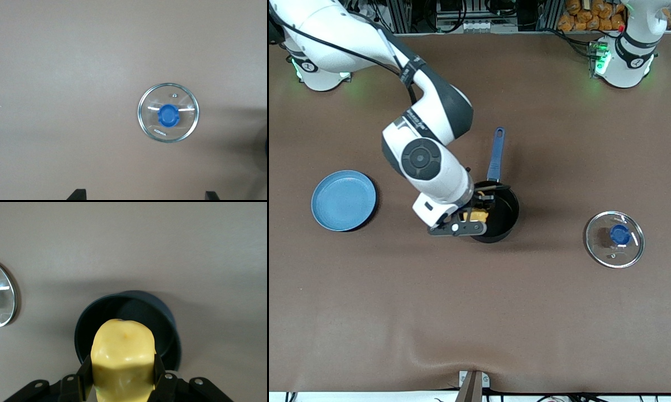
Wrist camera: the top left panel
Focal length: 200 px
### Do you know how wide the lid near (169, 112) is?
I'd say 6.9 inches.

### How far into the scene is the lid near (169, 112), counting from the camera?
Close to 20.6 inches.

